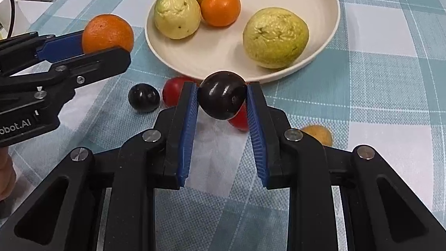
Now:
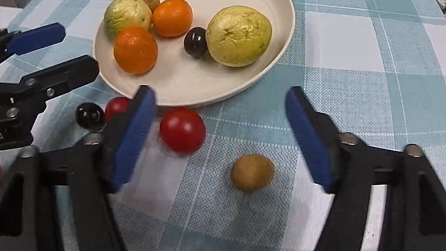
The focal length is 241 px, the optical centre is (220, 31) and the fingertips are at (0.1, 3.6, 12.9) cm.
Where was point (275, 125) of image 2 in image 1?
[327, 102]
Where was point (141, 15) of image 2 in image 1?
[190, 4]
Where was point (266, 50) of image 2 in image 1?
[307, 45]
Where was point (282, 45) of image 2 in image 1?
[328, 32]
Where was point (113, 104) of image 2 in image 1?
[171, 83]
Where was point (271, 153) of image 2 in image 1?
[326, 126]
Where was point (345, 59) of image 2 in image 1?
[383, 44]
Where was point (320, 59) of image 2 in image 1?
[361, 44]
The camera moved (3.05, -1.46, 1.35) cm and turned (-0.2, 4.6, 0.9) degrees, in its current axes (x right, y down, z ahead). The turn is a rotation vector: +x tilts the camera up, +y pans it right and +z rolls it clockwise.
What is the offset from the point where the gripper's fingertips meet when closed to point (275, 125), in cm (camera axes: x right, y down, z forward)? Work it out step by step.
Same point in image 1: (327, 102)
Lens distortion: too large to triangulate
Depth by eye ≈ 16.2 cm
Right of the camera ≈ 4.0 cm
Down from the camera ≈ 6.8 cm
From the fingertips = (right, down, depth) − fingertips = (4.0, 6.8, 16.2) − (0.1, 3.6, 12.9) = (3.9, 3.2, 3.3) cm
Between the fingers? no
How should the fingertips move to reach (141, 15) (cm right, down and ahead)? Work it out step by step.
Same point in image 1: (190, 4)
Lens distortion: too large to triangulate
Depth by eye ≈ 21.5 cm
Right of the camera ≈ -7.4 cm
Down from the camera ≈ -1.5 cm
From the fingertips = (right, down, depth) − fingertips = (-7.4, -1.5, 21.5) − (0.1, 3.6, 12.9) = (-7.5, -5.1, 8.6) cm
Between the fingers? no
